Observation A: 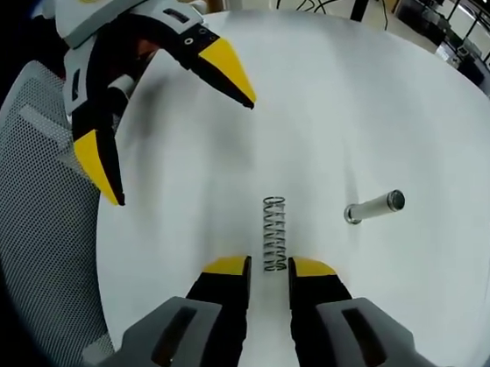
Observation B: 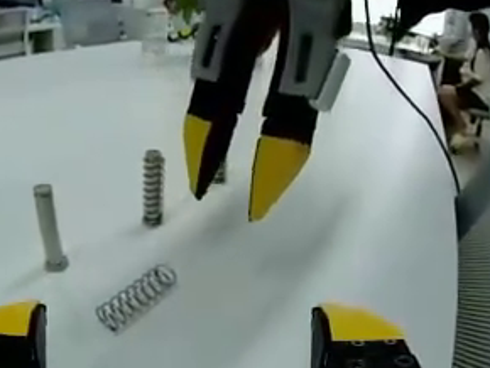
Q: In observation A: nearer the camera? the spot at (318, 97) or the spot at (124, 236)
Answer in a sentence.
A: The spot at (124, 236) is nearer the lens.
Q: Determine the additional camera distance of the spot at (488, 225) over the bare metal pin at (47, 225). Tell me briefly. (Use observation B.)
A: By about 10.9 cm.
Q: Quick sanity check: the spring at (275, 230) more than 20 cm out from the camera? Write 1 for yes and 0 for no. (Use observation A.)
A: 0
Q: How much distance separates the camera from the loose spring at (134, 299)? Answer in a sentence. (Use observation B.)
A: The depth is 19.5 cm.
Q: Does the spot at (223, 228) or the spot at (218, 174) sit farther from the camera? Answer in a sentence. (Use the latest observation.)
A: The spot at (218, 174) sits farther back.
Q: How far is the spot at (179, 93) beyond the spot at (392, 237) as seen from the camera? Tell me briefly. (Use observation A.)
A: Looks like 6.6 cm.
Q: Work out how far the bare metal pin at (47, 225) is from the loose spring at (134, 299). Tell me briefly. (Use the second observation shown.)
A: Looks like 6.7 cm.
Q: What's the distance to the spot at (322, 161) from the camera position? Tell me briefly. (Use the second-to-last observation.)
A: Roughly 14.3 cm from the viewpoint.
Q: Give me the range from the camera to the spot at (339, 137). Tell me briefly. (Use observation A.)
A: 14.8 cm from the camera.
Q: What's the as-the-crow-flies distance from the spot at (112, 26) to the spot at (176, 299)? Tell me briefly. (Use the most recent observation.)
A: Just about 311.6 cm.
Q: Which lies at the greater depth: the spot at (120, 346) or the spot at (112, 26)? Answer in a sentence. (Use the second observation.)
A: The spot at (112, 26) sits farther back.
